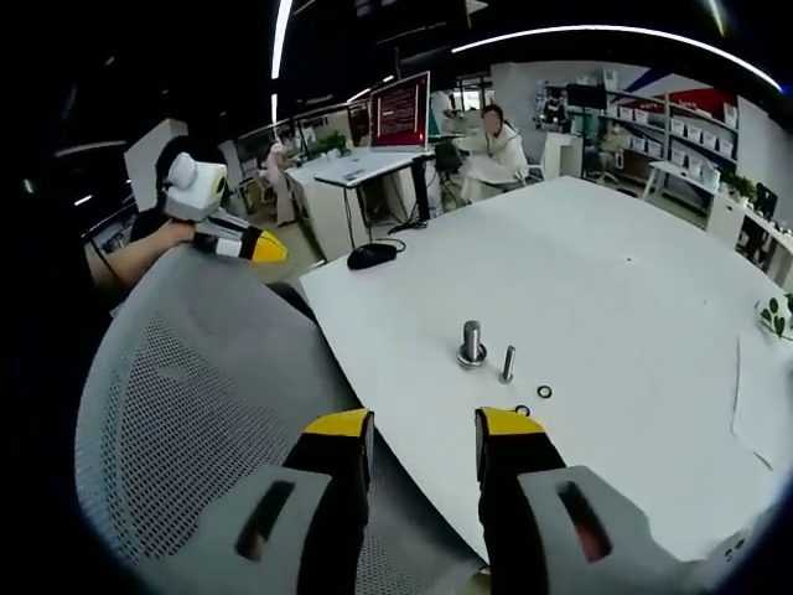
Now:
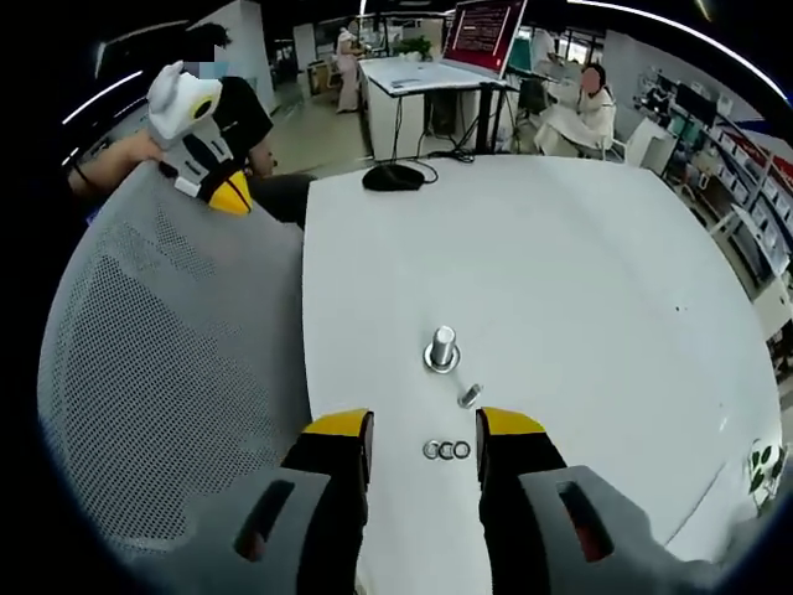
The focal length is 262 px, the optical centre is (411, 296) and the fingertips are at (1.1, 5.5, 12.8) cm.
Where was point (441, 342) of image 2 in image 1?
[471, 334]
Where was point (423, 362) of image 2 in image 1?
[457, 361]
